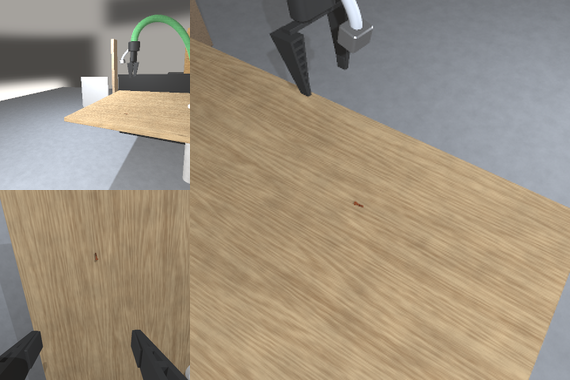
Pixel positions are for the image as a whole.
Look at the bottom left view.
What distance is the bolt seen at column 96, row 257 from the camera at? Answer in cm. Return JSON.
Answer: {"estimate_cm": 32.9}
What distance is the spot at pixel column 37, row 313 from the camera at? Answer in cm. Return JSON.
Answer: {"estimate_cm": 37.3}
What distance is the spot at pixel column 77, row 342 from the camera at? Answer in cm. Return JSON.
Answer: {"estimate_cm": 39.9}
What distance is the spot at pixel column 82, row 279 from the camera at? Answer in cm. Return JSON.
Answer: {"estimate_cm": 34.9}
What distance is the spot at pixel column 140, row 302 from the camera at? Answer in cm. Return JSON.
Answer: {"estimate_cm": 36.8}
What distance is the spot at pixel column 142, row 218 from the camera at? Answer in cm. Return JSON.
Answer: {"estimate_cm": 31.2}
